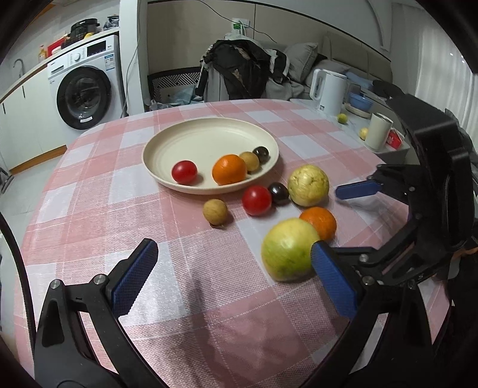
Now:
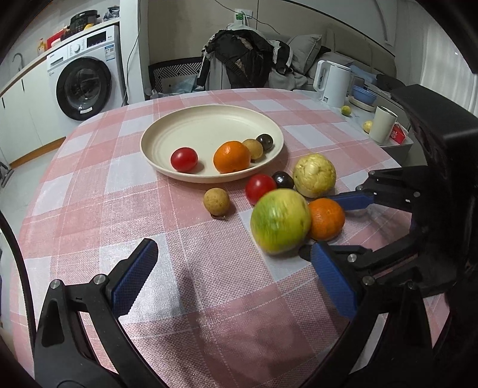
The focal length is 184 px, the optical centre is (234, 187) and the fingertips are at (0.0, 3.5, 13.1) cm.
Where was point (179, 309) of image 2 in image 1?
[182, 312]
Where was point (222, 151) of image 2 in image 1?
[220, 164]
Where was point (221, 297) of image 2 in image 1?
[220, 300]
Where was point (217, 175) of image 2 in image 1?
[216, 187]
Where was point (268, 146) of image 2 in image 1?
[264, 158]
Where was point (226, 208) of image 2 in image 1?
[224, 218]
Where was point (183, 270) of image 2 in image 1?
[185, 276]
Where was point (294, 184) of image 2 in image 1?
[289, 194]
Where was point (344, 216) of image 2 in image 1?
[335, 223]
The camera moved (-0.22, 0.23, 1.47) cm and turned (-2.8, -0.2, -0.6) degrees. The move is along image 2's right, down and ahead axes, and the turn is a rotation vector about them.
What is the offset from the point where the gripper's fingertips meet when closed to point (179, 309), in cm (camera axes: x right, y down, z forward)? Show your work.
Match in image 1: (182, 312)
Lens distortion: too large to triangulate
Estimated depth ≈ 13.4 cm
Right of the camera ≈ -4.9 cm
Down from the camera ≈ 11.1 cm
Offset = (right, down, depth) - fingertips = (-4.9, 11.1, 13.4) - (0.0, 3.5, 13.1) = (-4.9, 7.6, 0.3) cm
Would closing now pinch that exact spot? no
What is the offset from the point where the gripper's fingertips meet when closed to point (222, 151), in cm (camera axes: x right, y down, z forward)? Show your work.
Match in image 1: (220, 164)
Lens distortion: small
Without the rotation = (220, 164) rotated by (2.8, 0.2, 0.6) degrees = (221, 155)
Parallax in y = 155 - 151 = 4 px, too small to triangulate
Estimated depth ≈ 23.0 cm
Right of the camera = (x - centre x) * depth / focal length = (222 - 234) * 23.0 / 184 = -1.5 cm
Down from the camera = (y - centre y) * depth / focal length = (151 - 187) * 23.0 / 184 = -4.5 cm
Offset = (right, down, depth) - fingertips = (-1.5, -4.5, 23.0) - (0.0, 3.5, 13.1) = (-1.5, -8.0, 9.9) cm
Would closing now pinch that exact spot? no
